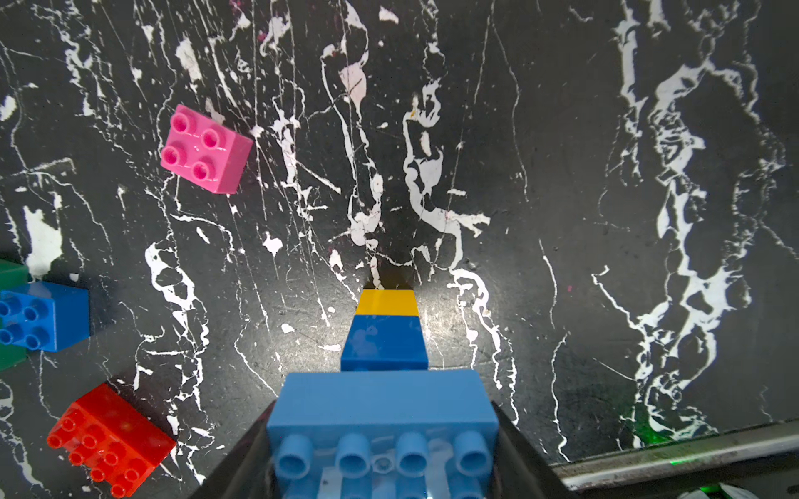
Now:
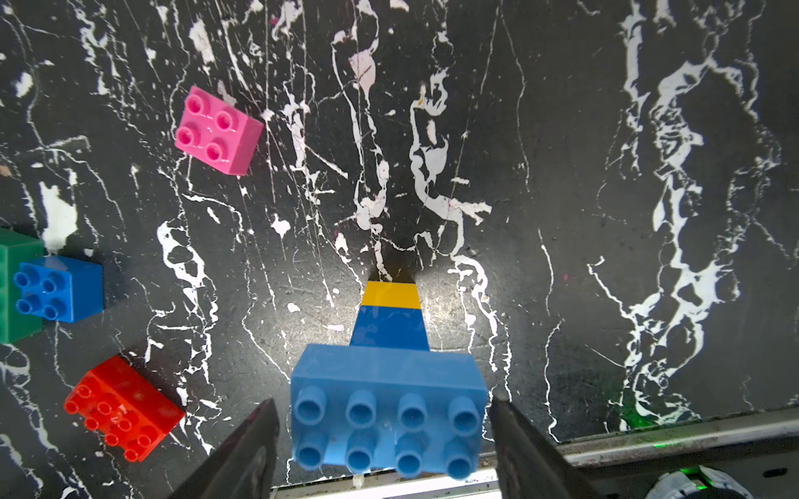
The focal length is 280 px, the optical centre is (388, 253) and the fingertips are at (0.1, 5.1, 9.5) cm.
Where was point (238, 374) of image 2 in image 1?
[231, 400]
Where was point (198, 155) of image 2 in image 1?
[185, 175]
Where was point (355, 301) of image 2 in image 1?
[351, 319]
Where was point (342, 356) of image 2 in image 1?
[330, 393]
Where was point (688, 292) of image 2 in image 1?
[698, 300]
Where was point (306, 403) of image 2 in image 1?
[288, 457]
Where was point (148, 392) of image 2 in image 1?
[137, 422]
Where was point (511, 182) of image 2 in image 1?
[509, 192]
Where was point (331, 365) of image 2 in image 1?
[317, 406]
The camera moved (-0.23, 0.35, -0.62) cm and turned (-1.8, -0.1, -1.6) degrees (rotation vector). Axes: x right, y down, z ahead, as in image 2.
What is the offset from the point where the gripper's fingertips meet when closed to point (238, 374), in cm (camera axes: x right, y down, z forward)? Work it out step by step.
Match in image 1: (231, 400)
Lens distortion: small, but non-square pixels can throw off triangulation
Depth ≈ 20.1 cm
Right of the camera ≈ -10.8 cm
Down from the camera ≈ 8.2 cm
From the fingertips = (right, down, depth) - fingertips = (-10.8, 8.2, 20.1) - (0.1, 5.1, 9.5) = (-10.9, 3.1, 10.6) cm
Is that point where the fingertips would close? no
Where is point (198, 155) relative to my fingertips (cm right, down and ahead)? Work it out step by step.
Match in image 1: (185, 175)
Lens distortion: small
Corrected for the turn = (185, 175) rotated by (1.8, 0.1, 1.6) degrees = (186, 160)
Shift in x = 186 - 198 = -12 px
Pixels from centre = 186 - 388 = -202 px
Depth = (focal length × move right - pixels from centre × move ahead) / shift = (280 × (-0.23) - (-202) × (-0.62)) / (-12) = (-64.4 - 125.24) / (-12) = -189.64 / (-12) = 15.8 cm
Right of the camera ≈ -10.7 cm
Down from the camera ≈ -5.1 cm
From the fingertips = (right, down, depth) - fingertips = (-10.7, -5.1, 15.8) - (0.1, 5.1, 9.5) = (-10.8, -10.2, 6.3) cm
Is that point where the fingertips would close? no
